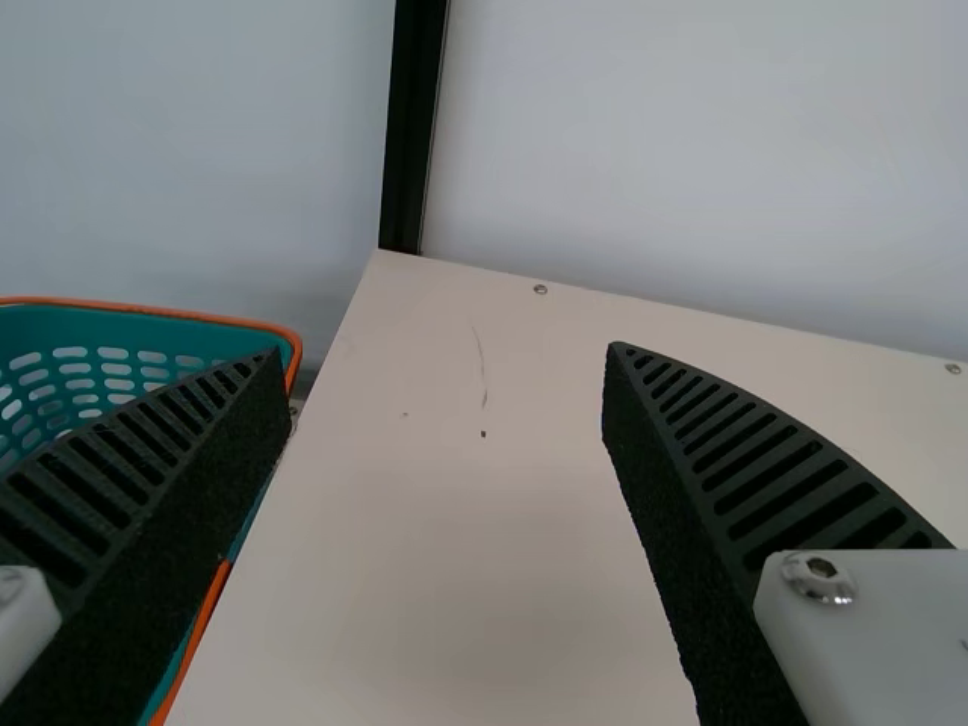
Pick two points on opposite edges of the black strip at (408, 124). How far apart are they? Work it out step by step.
Physical span: about 4.0 cm
Endpoints: (387, 122), (432, 127)
Span in the image = sqrt((432 - 387)^2 + (127 - 122)^2) = 45 px
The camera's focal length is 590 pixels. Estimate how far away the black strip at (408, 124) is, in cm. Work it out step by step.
Distance from the camera = focal length * physical span / span in the image = 590 * 4.0 / 45 = 52.4 cm
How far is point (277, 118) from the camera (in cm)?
57.0
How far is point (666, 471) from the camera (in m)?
0.097
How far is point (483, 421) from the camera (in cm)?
43.8
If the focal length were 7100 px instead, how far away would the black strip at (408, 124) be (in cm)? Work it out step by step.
Distance from the camera = focal length * physical span / span in the image = 7100 * 4.0 / 45 = 631.1 cm
